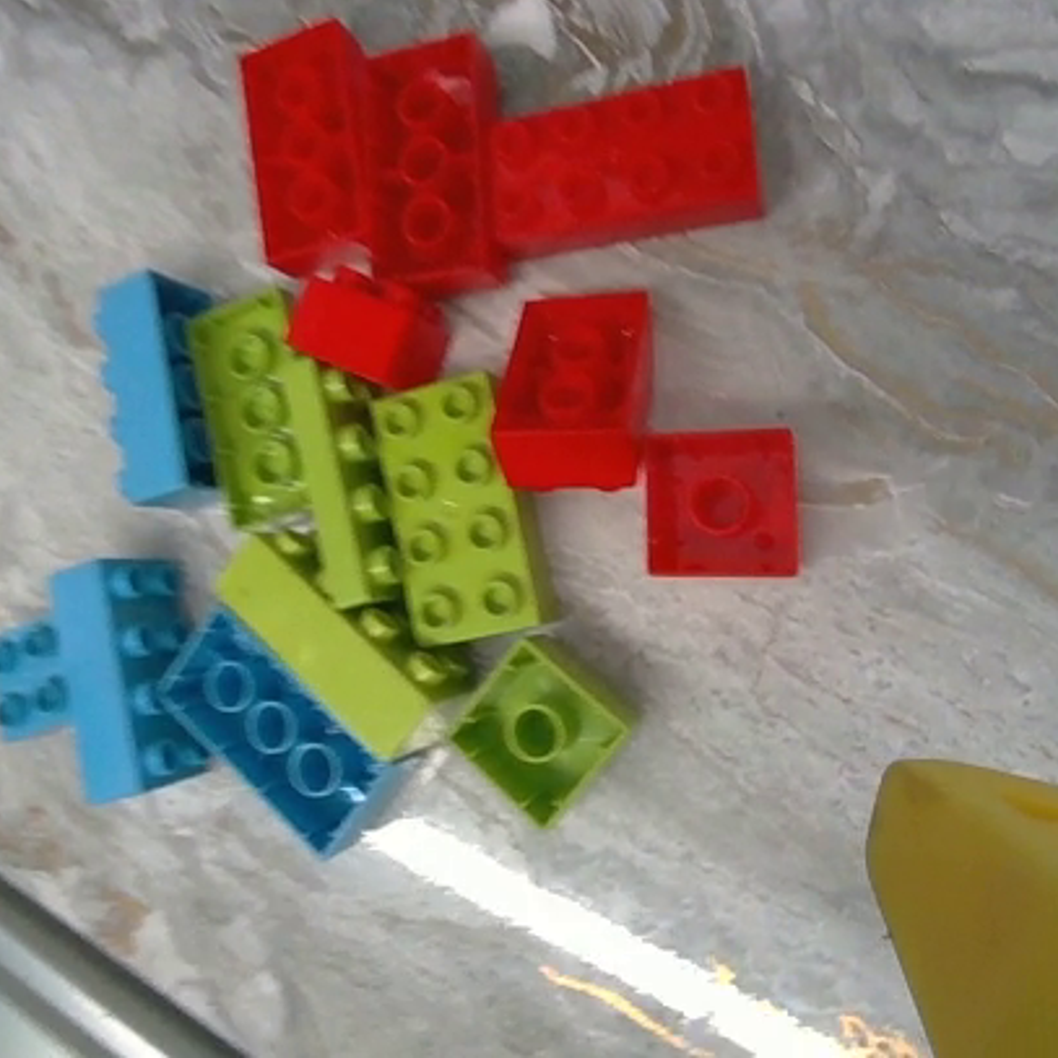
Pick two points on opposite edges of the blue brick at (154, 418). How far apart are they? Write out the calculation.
Real size ≈ 6.5 cm
Edges: (152, 271), (156, 505)
Size in the image = √((156 - 152)² + (505 - 271)²) = 234 px
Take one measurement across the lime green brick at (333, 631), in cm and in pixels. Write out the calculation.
Real size ≈ 6.3 cm
Edges: (237, 552), (430, 710)
Size in the image = √((430 - 237)² + (710 - 552)²) = 249 px
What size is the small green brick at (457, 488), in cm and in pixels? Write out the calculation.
Real size ≈ 6.3 cm
Edges: (437, 383), (487, 635)
Size in the image = √((487 - 437)² + (635 - 383)²) = 257 px
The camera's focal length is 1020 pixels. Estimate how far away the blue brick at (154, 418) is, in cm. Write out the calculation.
Depth = focal length · real size / size in the image = 1020 · 6.5 / 234 = 28.3 cm
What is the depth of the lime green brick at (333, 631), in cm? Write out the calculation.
Depth = focal length · real size / size in the image = 1020 · 6.3 / 249 = 25.8 cm
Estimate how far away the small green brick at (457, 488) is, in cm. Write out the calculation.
Depth = focal length · real size / size in the image = 1020 · 6.3 / 257 = 25.0 cm
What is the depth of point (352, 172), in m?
0.27
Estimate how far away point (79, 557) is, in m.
0.32
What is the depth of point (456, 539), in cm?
24.8
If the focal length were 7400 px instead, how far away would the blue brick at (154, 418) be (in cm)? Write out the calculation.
Depth = focal length · real size / size in the image = 7400 · 6.5 / 234 = 205.6 cm
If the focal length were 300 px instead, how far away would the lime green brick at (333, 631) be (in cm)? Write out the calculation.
Depth = focal length · real size / size in the image = 300 · 6.3 / 249 = 7.6 cm
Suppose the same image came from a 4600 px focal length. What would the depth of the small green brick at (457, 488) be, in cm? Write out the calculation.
Depth = focal length · real size / size in the image = 4600 · 6.3 / 257 = 112.8 cm
